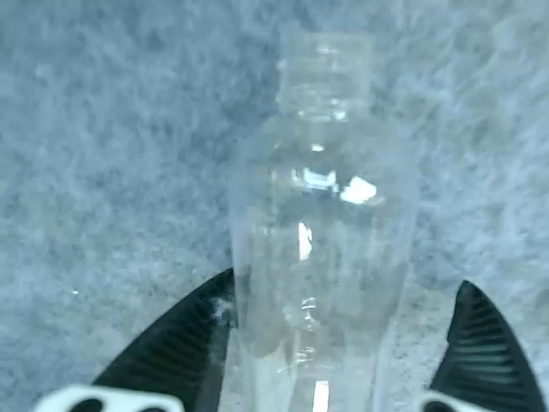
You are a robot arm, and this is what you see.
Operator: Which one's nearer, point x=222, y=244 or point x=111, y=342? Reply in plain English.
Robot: Point x=222, y=244 is in front.
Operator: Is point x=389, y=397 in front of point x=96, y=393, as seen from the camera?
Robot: No
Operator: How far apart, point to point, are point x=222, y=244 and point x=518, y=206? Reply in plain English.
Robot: It comes to 8.5 centimeters.
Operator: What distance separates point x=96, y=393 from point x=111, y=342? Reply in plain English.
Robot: Straight line: 7.8 centimeters.
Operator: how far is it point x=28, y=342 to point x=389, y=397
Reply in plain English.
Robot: My estimate is 13.7 centimeters.
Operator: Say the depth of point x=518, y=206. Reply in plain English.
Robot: Somewhere near 10.7 centimeters.
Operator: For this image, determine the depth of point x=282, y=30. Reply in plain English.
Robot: Its depth is about 9.1 centimeters.
